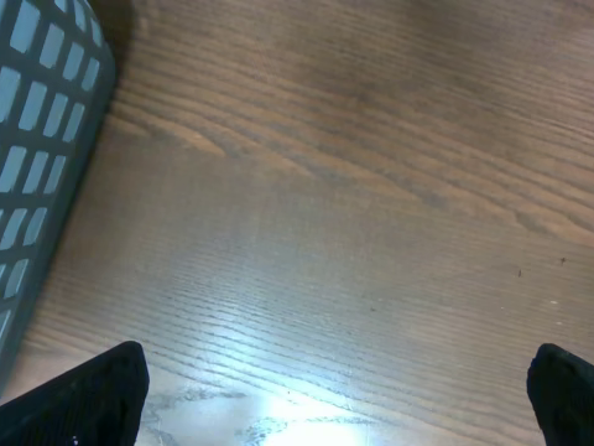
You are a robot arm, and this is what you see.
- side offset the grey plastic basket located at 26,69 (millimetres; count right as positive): -158
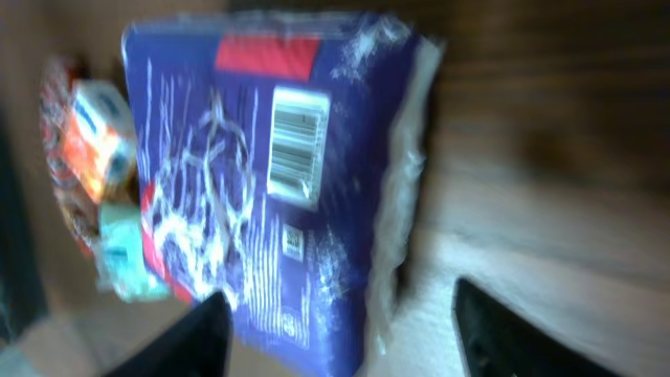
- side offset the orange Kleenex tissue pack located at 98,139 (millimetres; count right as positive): -156
